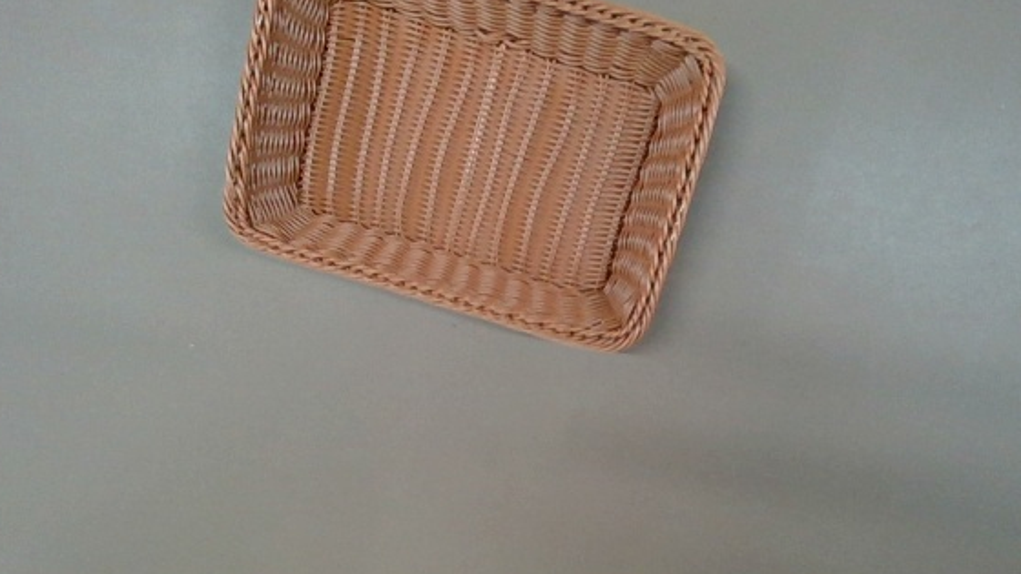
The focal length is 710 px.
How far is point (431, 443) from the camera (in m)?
0.641
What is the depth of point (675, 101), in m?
0.549
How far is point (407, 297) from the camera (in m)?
0.613
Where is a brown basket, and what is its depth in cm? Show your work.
Pixel: (467, 137)
Opposite edges: (246, 67), (688, 201)
Size in the image = sqrt((688 - 246)^2 + (201 - 67)^2) = 462 px
Physical size ≈ 34.3 cm
Depth = focal length * physical size / size in the image = 710 * 34.3 / 462 = 52.7 cm
